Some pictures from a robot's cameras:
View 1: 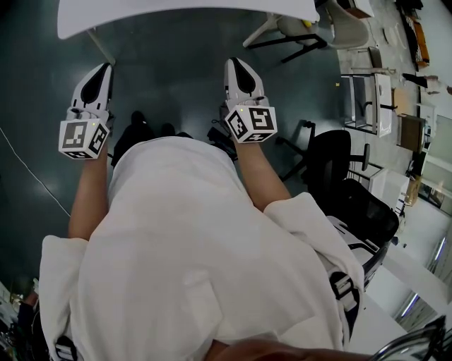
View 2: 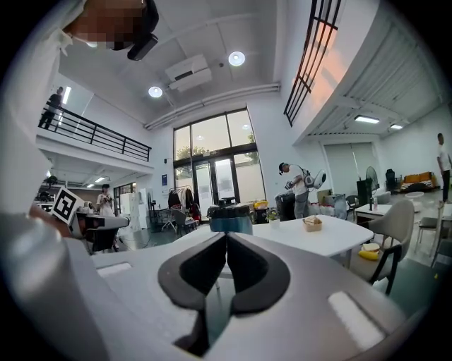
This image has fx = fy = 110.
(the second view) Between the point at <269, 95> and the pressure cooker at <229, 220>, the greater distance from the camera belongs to the point at <269, 95>.
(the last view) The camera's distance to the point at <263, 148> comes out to 3.31 m.
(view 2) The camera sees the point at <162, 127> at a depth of 4.40 m.
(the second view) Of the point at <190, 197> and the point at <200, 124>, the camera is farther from the point at <200, 124>.
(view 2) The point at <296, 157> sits 2.98 m from the camera.
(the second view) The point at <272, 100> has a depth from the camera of 3.32 m.
